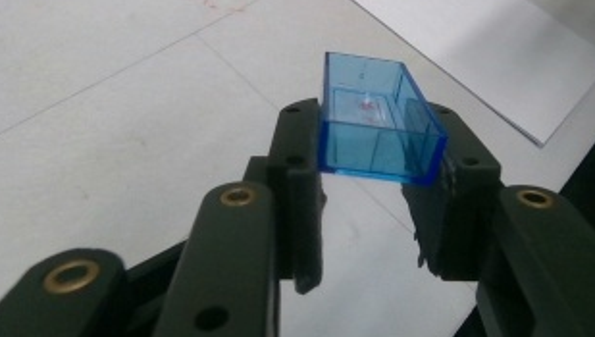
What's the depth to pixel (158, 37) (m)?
0.233 m
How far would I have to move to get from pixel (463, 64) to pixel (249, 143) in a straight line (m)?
0.139 m
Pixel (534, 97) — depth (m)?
0.237 m
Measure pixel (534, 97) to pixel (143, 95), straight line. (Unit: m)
0.217 m
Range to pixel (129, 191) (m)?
0.188 m
